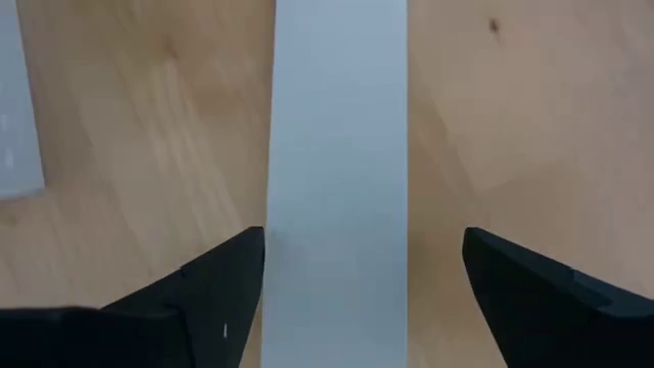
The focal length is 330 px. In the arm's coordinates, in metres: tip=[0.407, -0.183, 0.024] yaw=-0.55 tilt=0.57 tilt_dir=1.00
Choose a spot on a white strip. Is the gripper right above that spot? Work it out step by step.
White strip: pixel (334, 279)
Going straight down, the gripper lands at: (356, 244)
Error right in the picture ≈ -0.008 m
Error up in the picture ≈ -0.013 m
Picture right, in the arm's axes = (cos(yaw), sin(yaw)) = (cos(-0.55), sin(-0.55)) = (0.853, -0.523)
Picture up, in the arm's axes = (-sin(yaw), cos(yaw)) = (0.523, 0.853)
Move = error right · picture right + error up · picture up = -0.008 · (0.853, -0.523) + (-0.013) · (0.523, 0.853) = (-0.014, -0.007) m
Target = tip + move = (0.407, -0.183) + (-0.014, -0.007) = (0.393, -0.190) m
Distance to move = √((-0.014)² + (-0.007)²) = 0.016 m
Lined up (within 0.02 m)? 0.016 < 0.02, so yes
